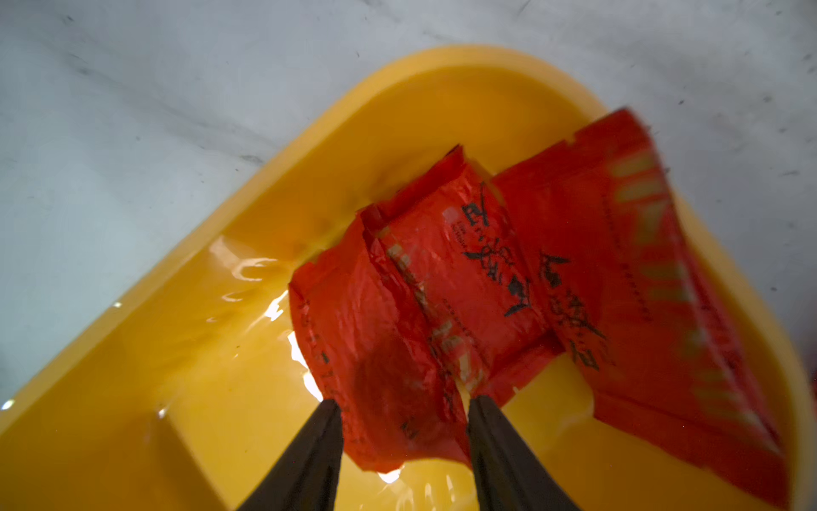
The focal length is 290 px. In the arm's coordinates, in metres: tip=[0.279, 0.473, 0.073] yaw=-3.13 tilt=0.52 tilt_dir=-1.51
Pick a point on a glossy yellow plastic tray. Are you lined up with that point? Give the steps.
Glossy yellow plastic tray: at (157, 419)
Going straight down, the gripper lands at: (405, 404)
Gap right in the picture ≈ -0.124 m
Gap up in the picture ≈ -0.027 m
Picture right, in the arm's axes = (cos(yaw), sin(yaw)) = (cos(-3.13), sin(-3.13)) = (-1.000, -0.012)
Picture up, in the arm's axes = (-sin(yaw), cos(yaw)) = (0.012, -1.000)
Move = gap right × picture right + gap up × picture up = -0.124 × (-1.000, -0.012) + (-0.027) × (0.012, -1.000) = (0.124, 0.028) m
Goal = tip + move = (0.279, 0.473) + (0.124, 0.028) = (0.403, 0.501) m
Length of the move = √(0.124² + 0.028²) = 0.127 m
Lined up (within 0.02 m)? 0.127 ≥ 0.02, so no
